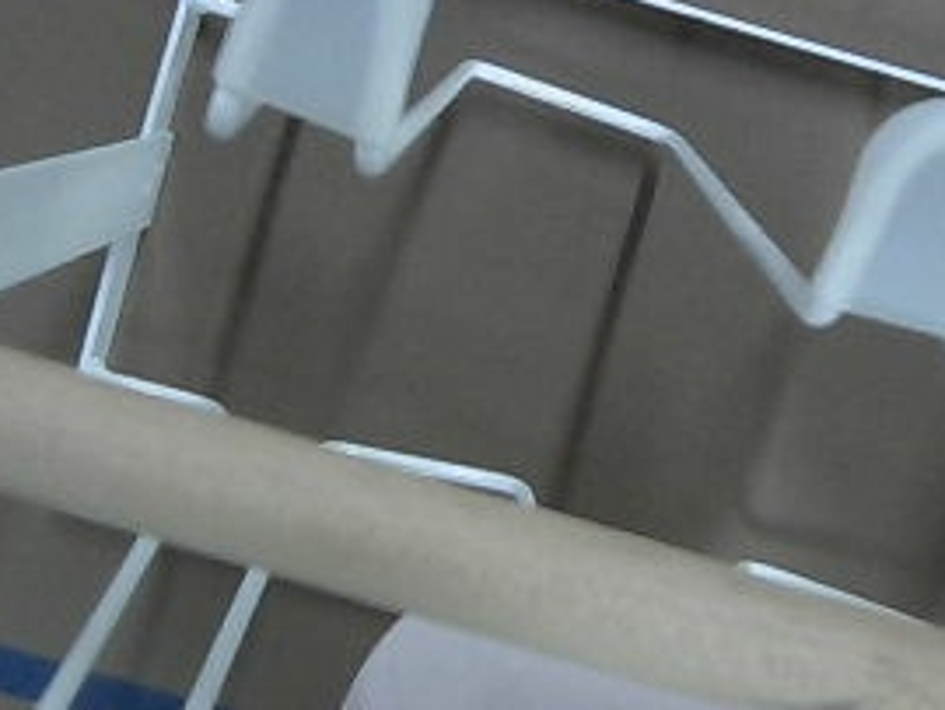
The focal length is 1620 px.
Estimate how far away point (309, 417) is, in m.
0.331
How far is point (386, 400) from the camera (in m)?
0.330
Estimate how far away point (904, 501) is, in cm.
33.0
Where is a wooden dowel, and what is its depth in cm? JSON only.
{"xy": [5, 421], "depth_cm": 15.9}
